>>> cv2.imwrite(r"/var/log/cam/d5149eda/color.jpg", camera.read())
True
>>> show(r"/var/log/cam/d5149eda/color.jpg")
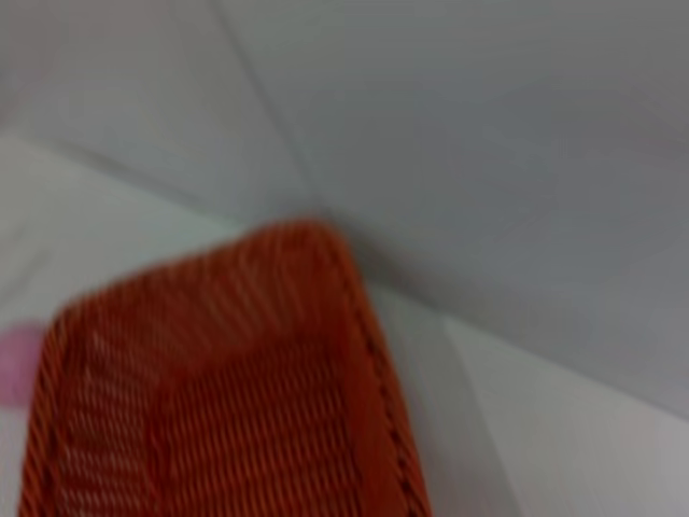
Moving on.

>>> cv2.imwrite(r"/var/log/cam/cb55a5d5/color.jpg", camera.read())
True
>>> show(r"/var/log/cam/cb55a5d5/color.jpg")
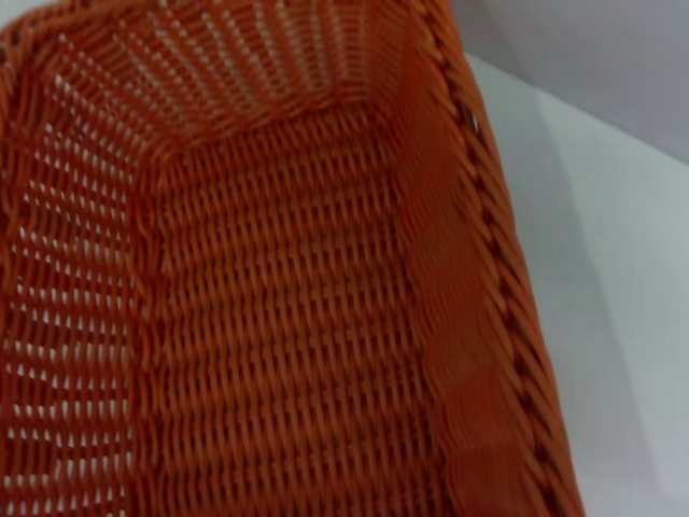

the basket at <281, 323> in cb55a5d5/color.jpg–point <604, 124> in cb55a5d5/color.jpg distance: 20.0 cm
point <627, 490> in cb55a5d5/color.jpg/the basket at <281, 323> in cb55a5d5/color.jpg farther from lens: The basket at <281, 323> in cb55a5d5/color.jpg
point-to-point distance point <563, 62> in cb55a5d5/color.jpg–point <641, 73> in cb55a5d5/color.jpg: 4.2 cm
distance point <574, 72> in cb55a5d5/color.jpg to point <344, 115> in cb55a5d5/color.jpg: 12.8 cm
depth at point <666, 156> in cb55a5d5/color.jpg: 33.3 cm
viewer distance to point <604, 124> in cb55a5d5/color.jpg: 34.6 cm
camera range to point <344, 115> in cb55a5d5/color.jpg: 38.2 cm
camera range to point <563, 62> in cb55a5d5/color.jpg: 32.5 cm
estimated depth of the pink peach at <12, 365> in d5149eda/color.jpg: 48.3 cm
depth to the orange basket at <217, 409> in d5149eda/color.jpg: 48.5 cm
